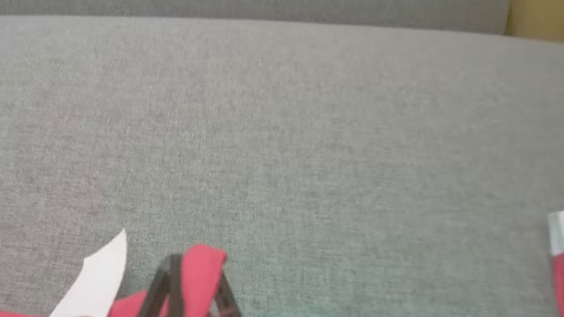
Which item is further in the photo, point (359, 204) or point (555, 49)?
point (555, 49)

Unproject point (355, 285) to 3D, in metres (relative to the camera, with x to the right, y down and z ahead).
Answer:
(0.025, 0.043, 0.144)

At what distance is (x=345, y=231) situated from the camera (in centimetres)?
15.7

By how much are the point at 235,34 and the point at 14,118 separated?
0.13 metres

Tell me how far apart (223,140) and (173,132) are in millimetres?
21

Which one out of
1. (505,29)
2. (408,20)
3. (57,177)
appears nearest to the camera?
(57,177)

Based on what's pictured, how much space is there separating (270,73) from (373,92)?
49 millimetres

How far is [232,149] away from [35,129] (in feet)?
0.28

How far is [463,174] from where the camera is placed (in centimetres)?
18.9

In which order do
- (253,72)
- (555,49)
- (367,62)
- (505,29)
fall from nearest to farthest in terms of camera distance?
(253,72)
(367,62)
(555,49)
(505,29)

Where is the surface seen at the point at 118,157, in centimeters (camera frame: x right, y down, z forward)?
(-6.5, -0.1, 16.0)

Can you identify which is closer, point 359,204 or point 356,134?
point 359,204

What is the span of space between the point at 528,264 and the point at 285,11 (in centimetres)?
27.6

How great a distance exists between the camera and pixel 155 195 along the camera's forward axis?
151 millimetres

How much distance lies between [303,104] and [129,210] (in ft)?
0.32

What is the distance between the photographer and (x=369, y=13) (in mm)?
388

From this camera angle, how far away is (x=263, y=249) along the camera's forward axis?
0.476 feet

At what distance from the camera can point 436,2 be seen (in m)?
0.40

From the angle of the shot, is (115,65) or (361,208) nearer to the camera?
(361,208)

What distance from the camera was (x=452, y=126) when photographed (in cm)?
20.9

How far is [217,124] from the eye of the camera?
0.602ft

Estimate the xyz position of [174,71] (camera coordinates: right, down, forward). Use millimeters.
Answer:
(-52, -43, 206)

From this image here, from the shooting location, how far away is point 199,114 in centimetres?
18.6
